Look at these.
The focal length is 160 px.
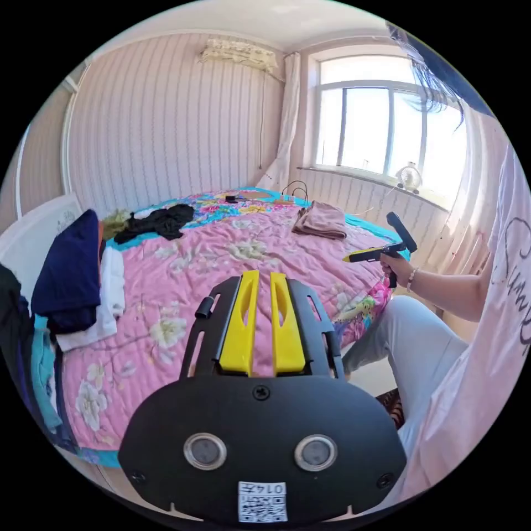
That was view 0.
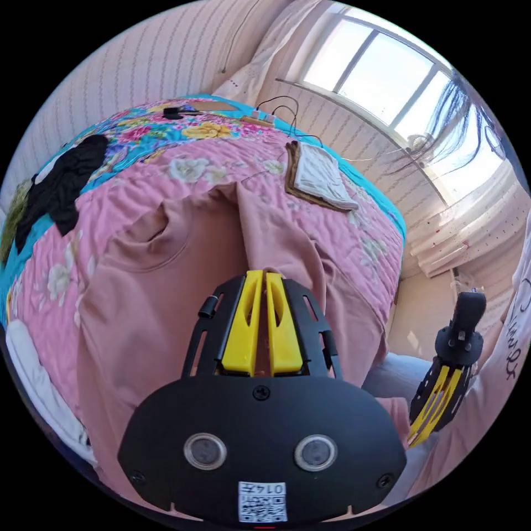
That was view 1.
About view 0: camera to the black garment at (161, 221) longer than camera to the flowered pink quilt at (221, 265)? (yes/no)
yes
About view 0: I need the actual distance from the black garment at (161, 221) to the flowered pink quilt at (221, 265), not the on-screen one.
719 mm
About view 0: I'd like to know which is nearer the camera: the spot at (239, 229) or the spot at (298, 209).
the spot at (239, 229)
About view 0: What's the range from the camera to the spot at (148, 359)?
258 mm
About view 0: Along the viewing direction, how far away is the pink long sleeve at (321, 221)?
915 mm
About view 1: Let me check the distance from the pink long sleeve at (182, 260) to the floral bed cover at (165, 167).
305 mm
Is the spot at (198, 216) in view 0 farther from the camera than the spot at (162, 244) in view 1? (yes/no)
yes
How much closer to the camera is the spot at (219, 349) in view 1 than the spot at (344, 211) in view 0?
1695 mm
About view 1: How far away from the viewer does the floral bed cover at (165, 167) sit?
318 mm
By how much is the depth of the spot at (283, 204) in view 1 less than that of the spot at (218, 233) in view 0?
350 mm
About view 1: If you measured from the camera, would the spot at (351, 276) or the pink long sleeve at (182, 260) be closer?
the pink long sleeve at (182, 260)
